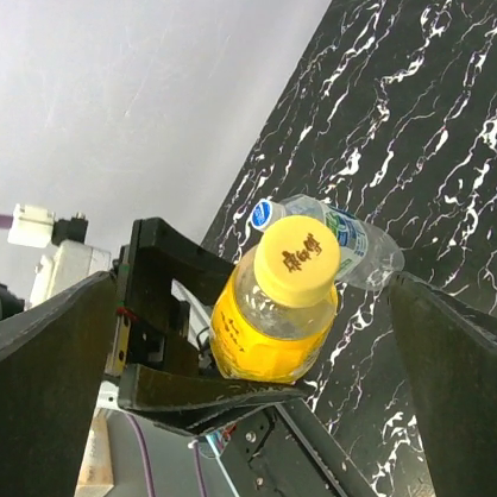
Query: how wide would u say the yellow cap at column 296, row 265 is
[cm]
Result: 3.0
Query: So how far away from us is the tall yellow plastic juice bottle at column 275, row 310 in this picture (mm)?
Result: 193
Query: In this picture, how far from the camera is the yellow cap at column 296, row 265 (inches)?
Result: 6.6
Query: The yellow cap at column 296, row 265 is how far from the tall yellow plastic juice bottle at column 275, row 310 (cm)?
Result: 3.4
